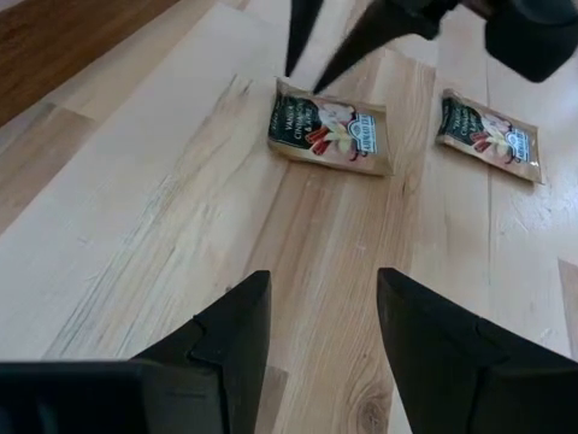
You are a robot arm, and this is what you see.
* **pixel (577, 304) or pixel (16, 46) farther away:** pixel (577, 304)
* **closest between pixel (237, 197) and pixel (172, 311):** pixel (172, 311)
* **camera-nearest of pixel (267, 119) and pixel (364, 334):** pixel (364, 334)
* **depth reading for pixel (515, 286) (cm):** 20.6
